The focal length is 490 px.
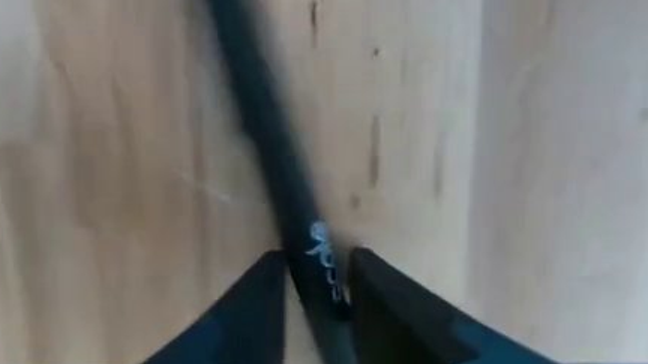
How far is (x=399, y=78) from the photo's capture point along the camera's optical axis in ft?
0.31

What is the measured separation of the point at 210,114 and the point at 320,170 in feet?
0.08

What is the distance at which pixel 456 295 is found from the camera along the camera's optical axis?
0.347 feet

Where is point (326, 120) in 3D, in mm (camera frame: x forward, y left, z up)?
(95, 0, 12)

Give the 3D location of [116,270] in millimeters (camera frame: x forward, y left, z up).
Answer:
(108, 48, -20)

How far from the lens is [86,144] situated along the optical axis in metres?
0.10

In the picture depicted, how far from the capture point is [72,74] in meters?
0.10

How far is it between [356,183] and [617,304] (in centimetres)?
6.0

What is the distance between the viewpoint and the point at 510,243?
102 mm

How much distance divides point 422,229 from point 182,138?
0.171ft

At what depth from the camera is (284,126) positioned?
0.311 feet

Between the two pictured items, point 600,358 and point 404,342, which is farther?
point 600,358

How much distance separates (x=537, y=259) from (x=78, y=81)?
101 mm

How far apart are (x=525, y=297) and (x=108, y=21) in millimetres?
102

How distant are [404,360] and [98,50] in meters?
0.08

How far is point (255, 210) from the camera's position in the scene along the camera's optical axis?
0.329 feet

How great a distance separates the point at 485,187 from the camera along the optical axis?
9.9 cm

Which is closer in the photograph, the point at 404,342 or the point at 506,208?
the point at 404,342

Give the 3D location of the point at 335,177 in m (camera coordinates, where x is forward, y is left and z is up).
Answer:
(0.098, -0.002, 0.001)

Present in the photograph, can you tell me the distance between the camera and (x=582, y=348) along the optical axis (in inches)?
4.31
